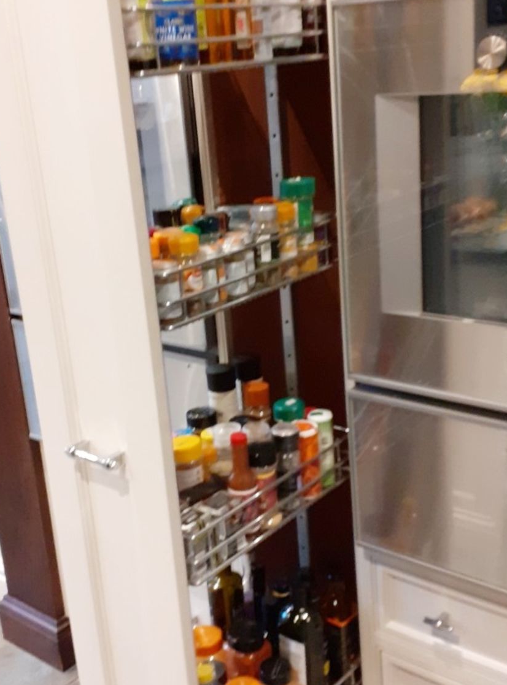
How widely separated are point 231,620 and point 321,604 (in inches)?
6.6

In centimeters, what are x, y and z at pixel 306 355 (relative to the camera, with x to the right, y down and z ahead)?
(10, 2, 164)

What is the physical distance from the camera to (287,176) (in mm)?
1545

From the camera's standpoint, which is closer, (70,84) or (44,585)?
(70,84)

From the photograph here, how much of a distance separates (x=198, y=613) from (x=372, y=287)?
0.67m

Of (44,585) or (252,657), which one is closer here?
(252,657)

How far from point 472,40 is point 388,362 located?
0.48m

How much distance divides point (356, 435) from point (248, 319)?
0.35 meters

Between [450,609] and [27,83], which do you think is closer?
[27,83]

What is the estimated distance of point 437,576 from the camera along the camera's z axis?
143 centimetres

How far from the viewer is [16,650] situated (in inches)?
90.7

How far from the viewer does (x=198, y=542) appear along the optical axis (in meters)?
1.29

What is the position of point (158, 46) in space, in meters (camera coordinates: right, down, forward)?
(-0.12, -0.37, 1.10)

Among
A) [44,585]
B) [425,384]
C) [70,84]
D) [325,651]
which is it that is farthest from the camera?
[44,585]

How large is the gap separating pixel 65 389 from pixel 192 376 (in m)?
0.48

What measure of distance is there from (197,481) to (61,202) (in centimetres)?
48

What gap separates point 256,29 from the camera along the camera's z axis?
1273 millimetres

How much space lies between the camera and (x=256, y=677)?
4.93 feet

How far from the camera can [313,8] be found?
136cm

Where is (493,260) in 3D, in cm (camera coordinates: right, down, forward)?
(33, -11, 123)

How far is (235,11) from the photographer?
1.26 metres

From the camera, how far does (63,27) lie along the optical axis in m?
1.06

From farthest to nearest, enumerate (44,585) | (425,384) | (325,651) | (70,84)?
(44,585), (325,651), (425,384), (70,84)
